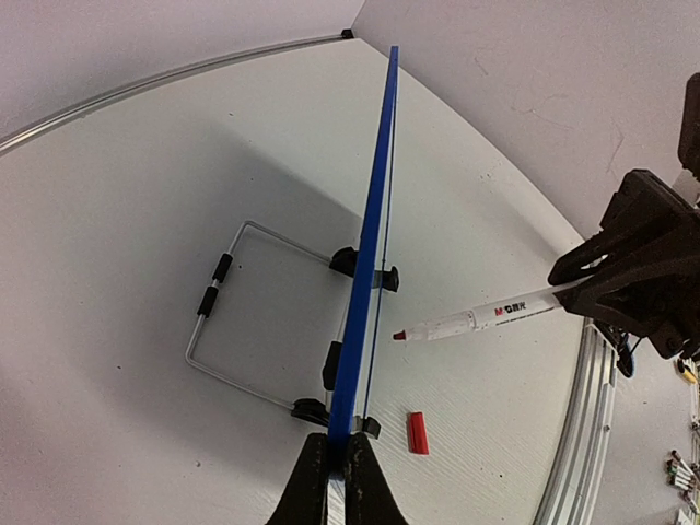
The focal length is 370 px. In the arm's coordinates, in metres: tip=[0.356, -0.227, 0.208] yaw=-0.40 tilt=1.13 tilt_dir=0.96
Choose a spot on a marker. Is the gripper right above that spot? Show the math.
Marker: pixel (528, 305)
Where the gripper would land: (235, 471)
Error right in the image ~ 0.085 m
Error up in the image ~ 0.056 m
Image right, in the arm's axes = (cos(yaw), sin(yaw)) = (cos(-0.40), sin(-0.40)) = (0.921, -0.389)
Image up, in the arm's axes = (-sin(yaw), cos(yaw)) = (0.389, 0.921)
Move = error right * image right + error up * image up = 0.085 * (0.921, -0.389) + 0.056 * (0.389, 0.921) = (0.100, 0.019) m
Goal = tip + move = (0.356, -0.227) + (0.100, 0.019) = (0.456, -0.208) m
Length of the move = sqrt(0.100**2 + 0.019**2) = 0.102 m
Lined up (within 0.02 m)? 0.102 >= 0.02, so no
